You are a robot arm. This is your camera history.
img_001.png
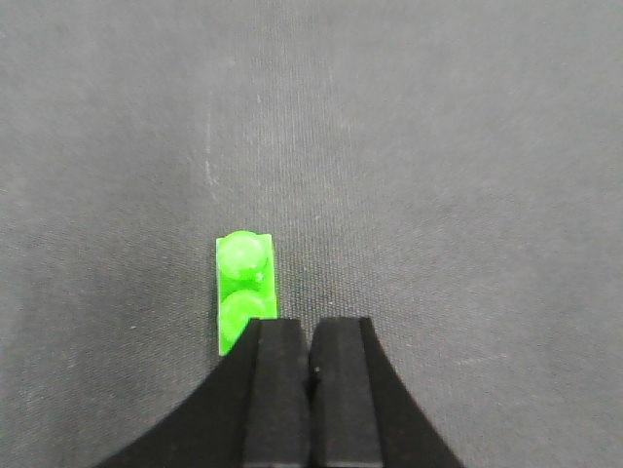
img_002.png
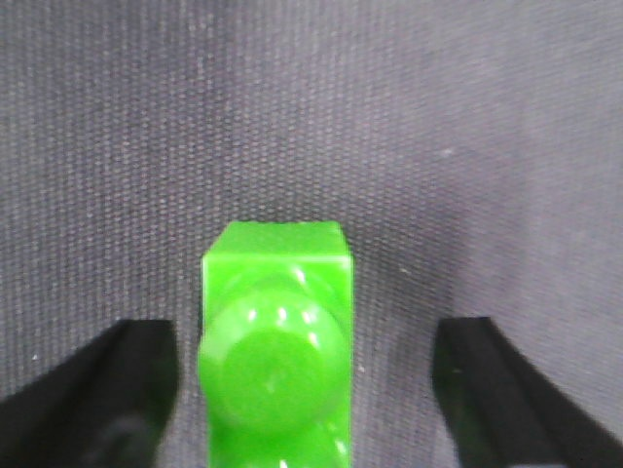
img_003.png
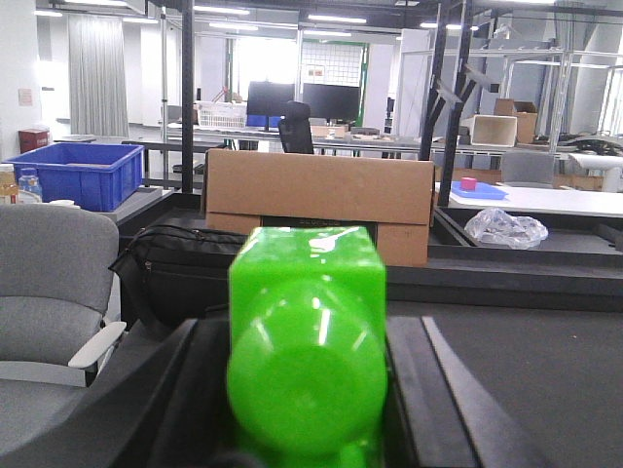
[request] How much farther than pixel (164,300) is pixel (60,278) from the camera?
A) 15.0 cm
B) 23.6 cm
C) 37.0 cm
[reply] C)
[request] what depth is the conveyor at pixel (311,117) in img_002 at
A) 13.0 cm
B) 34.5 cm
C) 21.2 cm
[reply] A)
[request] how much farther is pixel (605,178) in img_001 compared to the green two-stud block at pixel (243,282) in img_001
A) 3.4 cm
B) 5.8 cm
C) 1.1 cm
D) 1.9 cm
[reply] B)
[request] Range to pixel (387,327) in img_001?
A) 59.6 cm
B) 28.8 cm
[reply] B)
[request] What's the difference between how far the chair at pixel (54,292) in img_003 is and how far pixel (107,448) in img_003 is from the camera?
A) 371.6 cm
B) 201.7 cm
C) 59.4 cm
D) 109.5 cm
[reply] D)
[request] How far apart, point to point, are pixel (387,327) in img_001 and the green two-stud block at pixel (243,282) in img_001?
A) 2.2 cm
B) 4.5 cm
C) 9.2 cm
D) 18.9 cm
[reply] C)
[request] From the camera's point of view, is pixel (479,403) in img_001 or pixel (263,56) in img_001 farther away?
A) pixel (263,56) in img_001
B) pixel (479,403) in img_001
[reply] A)
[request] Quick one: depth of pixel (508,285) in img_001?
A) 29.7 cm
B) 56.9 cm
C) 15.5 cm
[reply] A)
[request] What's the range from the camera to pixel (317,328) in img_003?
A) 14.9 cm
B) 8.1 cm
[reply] B)
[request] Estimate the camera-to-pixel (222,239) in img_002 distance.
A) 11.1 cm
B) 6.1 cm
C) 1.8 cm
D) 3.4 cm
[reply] A)
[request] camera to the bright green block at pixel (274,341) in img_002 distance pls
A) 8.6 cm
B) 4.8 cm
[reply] A)
